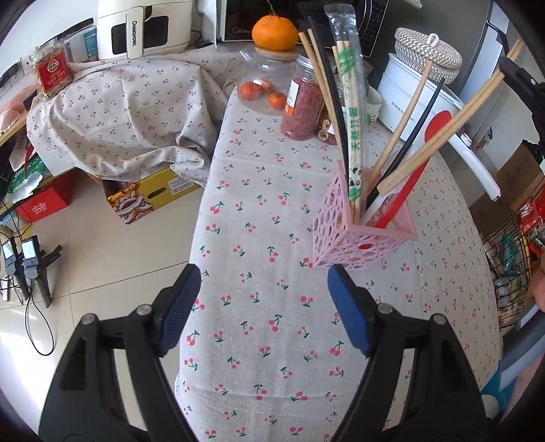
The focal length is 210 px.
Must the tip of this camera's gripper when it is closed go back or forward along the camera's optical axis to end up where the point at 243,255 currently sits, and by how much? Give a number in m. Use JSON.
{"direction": "forward", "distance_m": 0.099}

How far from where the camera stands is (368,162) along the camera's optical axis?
1.128 ft

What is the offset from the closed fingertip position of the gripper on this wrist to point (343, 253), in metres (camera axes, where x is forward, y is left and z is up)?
(0.061, -0.078, -0.004)

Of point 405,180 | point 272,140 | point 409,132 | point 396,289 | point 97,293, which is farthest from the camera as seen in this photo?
point 97,293

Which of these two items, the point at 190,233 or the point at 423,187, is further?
the point at 190,233

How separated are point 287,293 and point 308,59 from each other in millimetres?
296

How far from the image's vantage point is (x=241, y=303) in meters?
0.20

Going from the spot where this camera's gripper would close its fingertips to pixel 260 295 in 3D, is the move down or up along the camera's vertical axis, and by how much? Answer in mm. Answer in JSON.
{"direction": "down", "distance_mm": 51}

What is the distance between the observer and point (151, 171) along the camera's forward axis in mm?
495

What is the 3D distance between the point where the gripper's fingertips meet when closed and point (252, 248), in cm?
10.5

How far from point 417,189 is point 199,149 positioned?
1.732ft

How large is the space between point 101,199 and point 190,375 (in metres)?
0.69

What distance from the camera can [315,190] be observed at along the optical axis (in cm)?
28.9

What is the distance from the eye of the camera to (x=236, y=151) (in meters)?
0.31

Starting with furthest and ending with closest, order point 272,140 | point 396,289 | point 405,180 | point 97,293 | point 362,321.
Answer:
point 97,293 → point 272,140 → point 396,289 → point 405,180 → point 362,321

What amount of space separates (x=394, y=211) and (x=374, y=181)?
3.6 cm

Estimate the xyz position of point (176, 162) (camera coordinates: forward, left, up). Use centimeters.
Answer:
(51.1, 23.0, 13.6)

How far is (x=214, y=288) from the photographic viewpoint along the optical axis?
8.03 inches

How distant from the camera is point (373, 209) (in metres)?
0.19

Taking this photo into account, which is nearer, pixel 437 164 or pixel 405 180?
pixel 405 180

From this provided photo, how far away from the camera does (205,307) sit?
19.2cm

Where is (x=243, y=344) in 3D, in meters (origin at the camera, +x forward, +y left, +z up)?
(0.177, 0.019, -0.129)

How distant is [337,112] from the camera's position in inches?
4.74

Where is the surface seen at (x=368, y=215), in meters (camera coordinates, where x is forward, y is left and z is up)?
(0.190, -0.104, -0.001)

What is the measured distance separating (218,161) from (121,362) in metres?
0.60

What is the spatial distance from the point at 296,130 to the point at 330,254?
0.22m
